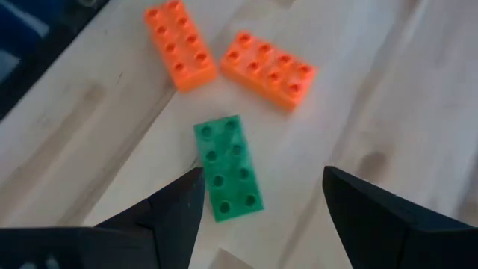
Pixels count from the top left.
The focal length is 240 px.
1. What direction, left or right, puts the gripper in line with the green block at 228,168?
Left.
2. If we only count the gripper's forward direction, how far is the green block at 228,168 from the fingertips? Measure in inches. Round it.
2 in in the pointing direction.
